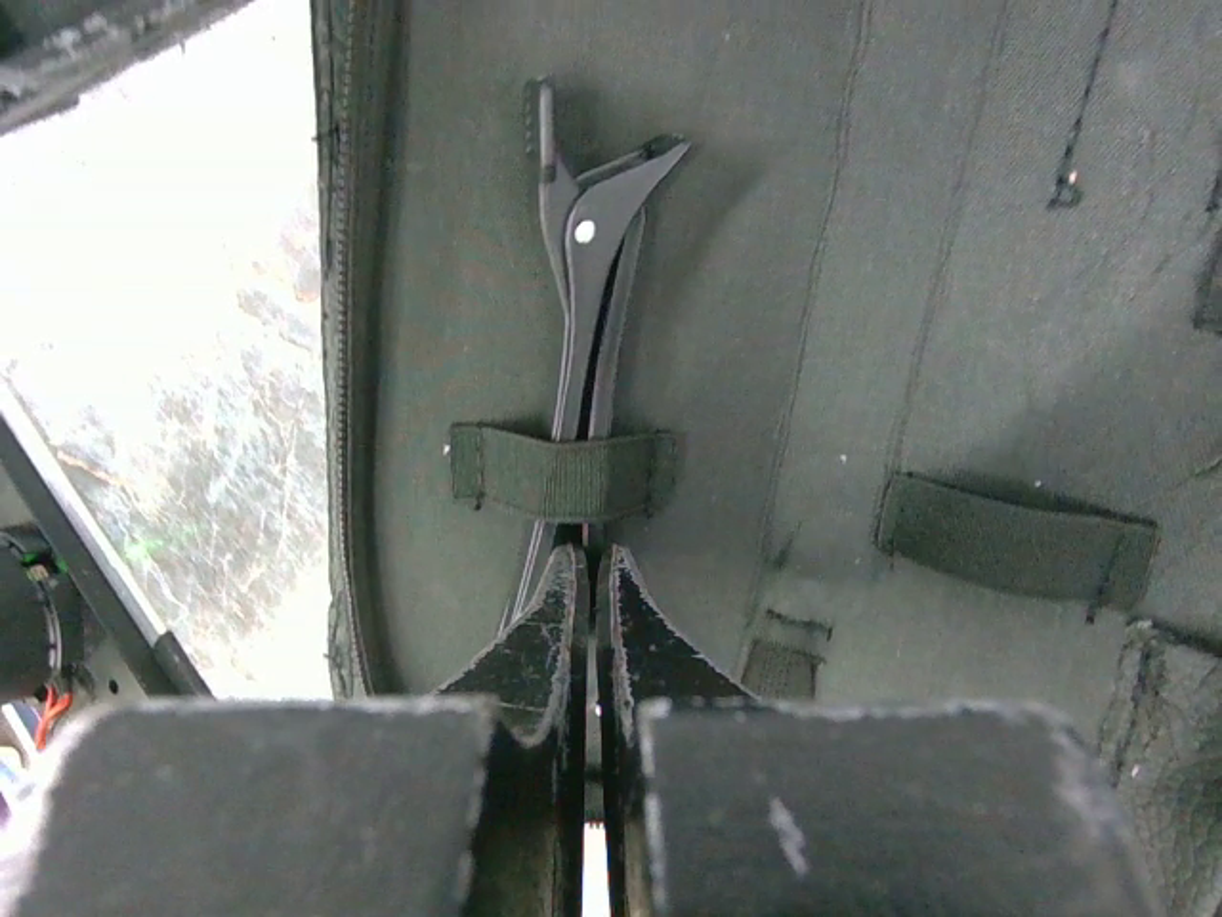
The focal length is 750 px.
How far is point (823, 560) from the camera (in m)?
0.155
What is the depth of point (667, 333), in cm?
15.4
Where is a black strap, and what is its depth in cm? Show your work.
Pixel: (1066, 554)
Edges: (1006, 591), (1023, 505)
Span in the image = sqrt((1023 - 1006)**2 + (591 - 505)**2) = 88 px
Physical span ~ 1.7 cm
Depth = focal length * physical span / span in the image = 750 * 1.7 / 88 = 14.5 cm
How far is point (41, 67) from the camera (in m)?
0.084
